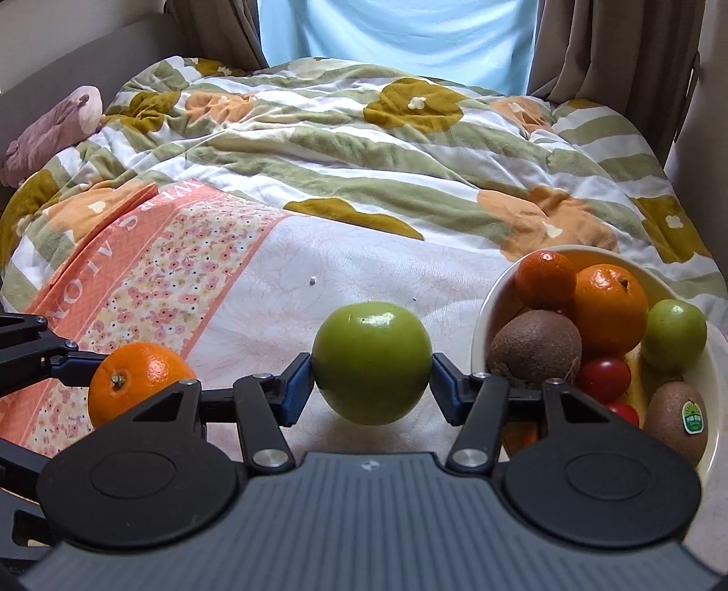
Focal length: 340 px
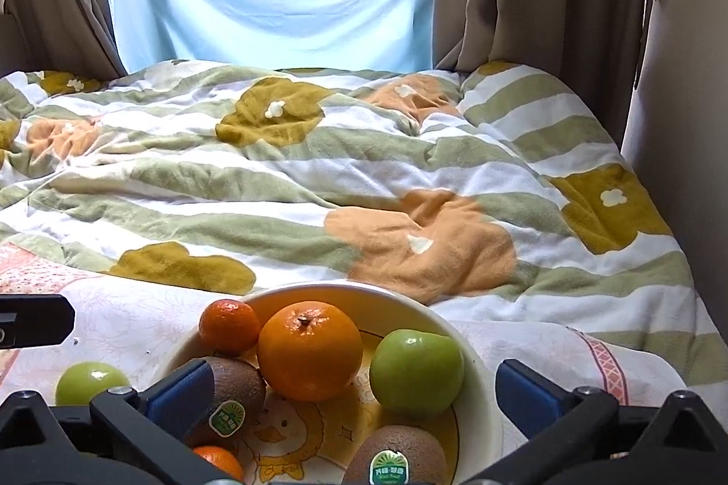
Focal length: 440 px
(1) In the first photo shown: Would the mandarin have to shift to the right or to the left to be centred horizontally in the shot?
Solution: left
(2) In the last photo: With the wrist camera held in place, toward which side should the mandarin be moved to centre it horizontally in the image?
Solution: right
